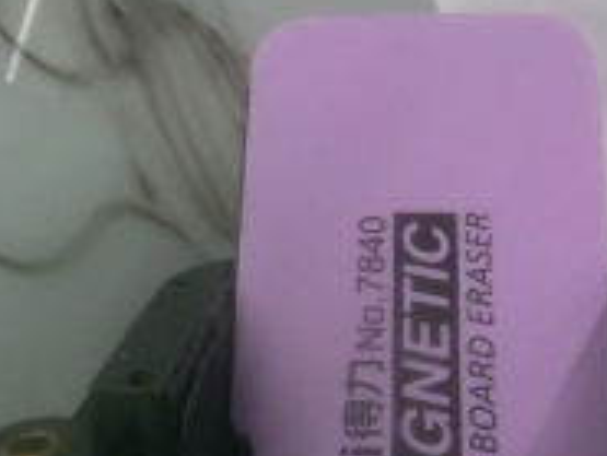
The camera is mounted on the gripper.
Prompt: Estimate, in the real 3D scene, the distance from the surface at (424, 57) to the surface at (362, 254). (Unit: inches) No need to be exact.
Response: 1

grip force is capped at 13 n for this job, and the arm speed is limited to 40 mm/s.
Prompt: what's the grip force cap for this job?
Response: the grip force is capped at 13 n.

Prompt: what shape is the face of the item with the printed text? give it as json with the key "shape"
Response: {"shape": "rounded rectangle"}

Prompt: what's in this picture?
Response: a close-up of a purple magnetic board eraser with dark printing on it, near a dark green part, with a blurry greyish surface behind.

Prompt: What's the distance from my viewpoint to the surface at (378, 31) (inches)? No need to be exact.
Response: 4

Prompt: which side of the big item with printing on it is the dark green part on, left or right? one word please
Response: left

